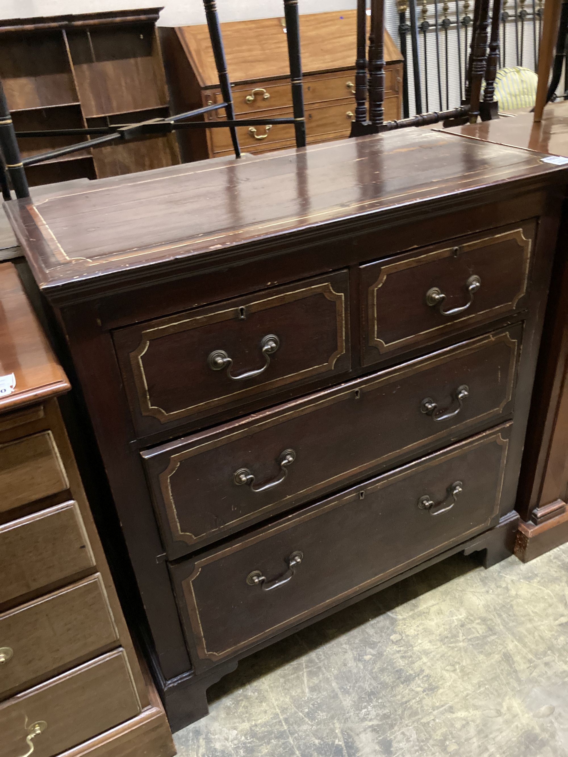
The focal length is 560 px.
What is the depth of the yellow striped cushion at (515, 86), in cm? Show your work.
Endpoints: (515, 66), (515, 108)
Real size ~ 25.7 cm
Size in pixels = 108 - 66 = 42 px
Depth = focal length * real size / size in pixels = 560 * 25.7 / 42 = 342.7 cm
